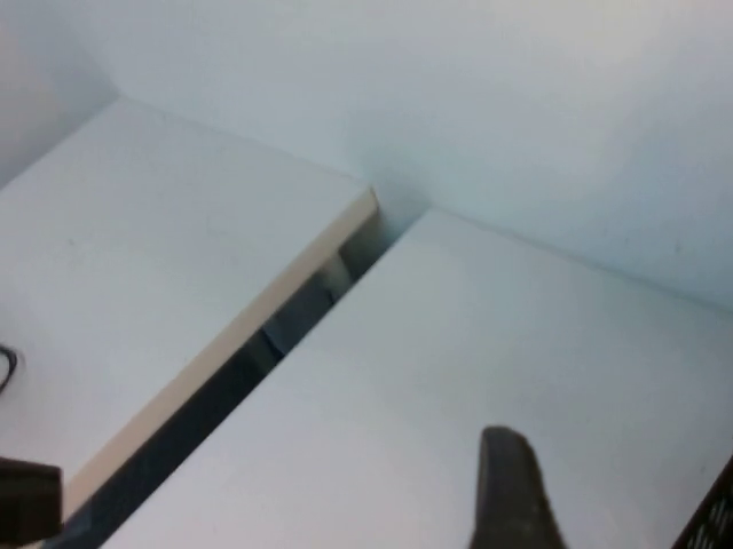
**Depth reading at the spot at (422,432) in cm?**
53.0

**Depth reading at the spot at (590,228) in cm?**
57.8

**Depth reading at the spot at (704,324) in cm?**
51.2

**Depth reading at the spot at (44,359) in cm?**
71.9

**Depth reading at the spot at (717,503) in cm?**
41.2

**Depth reading at the spot at (411,21) in cm?**
53.0

